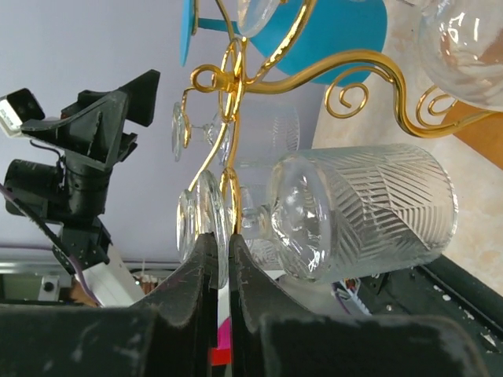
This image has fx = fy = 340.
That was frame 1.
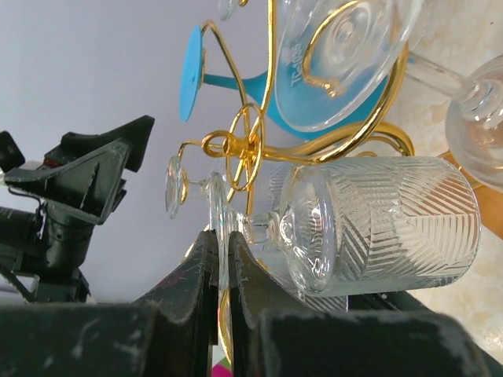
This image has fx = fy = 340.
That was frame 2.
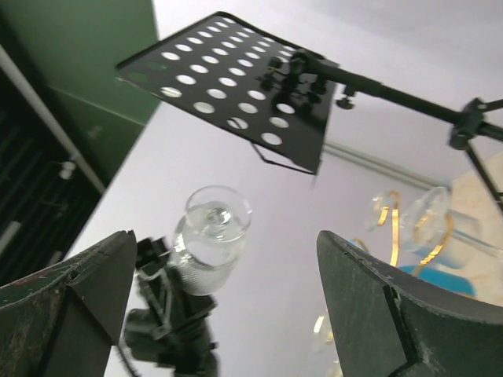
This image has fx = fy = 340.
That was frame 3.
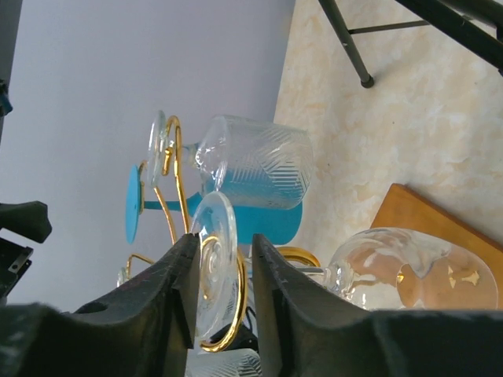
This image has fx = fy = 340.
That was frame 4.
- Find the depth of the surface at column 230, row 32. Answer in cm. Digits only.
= 77.5
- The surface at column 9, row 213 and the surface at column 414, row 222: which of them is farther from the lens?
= surface at column 414, row 222
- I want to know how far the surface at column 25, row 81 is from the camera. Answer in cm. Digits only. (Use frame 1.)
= 64.8
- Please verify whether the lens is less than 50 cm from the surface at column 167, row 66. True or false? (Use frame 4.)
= False
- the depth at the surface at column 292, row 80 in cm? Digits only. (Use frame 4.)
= 74.5
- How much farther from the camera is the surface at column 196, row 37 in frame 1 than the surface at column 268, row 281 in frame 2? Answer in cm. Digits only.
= 61.1
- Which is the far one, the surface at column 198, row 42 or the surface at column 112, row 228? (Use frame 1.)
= surface at column 112, row 228
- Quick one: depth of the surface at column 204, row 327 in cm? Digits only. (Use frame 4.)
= 15.2
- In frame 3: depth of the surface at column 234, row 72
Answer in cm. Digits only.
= 48.4
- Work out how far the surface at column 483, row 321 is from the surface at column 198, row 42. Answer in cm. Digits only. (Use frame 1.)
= 66.5
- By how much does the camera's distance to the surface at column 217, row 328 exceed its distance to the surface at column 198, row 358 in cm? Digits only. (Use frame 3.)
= 40.1
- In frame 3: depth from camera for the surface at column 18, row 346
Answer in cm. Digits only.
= 6.4
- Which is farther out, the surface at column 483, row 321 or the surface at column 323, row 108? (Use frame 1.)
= surface at column 323, row 108
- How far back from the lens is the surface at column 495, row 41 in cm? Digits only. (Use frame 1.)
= 14.9
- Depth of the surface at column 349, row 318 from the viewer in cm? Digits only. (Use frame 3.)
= 11.0
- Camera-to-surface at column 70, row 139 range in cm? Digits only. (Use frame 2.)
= 40.6
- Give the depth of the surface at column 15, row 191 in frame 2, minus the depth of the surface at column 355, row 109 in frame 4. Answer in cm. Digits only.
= -22.1
